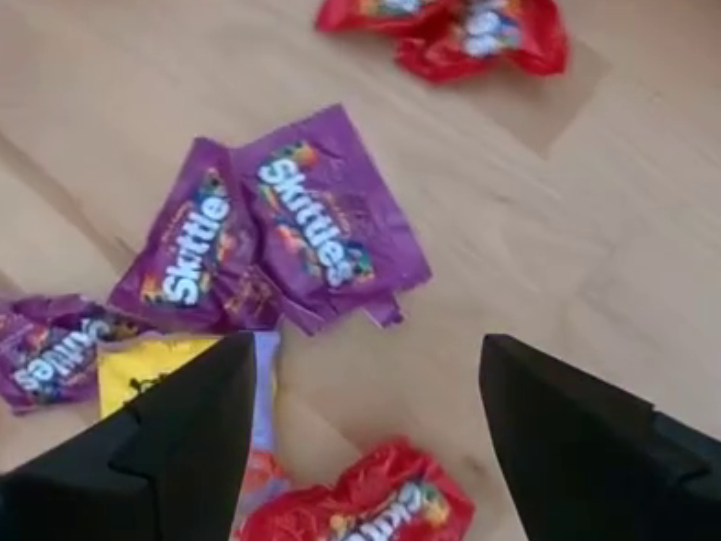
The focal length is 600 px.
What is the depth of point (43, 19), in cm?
27.5
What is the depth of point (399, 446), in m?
0.23
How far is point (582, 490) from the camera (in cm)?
7.3
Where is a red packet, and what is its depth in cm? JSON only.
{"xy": [356, 519], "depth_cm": 22.7}
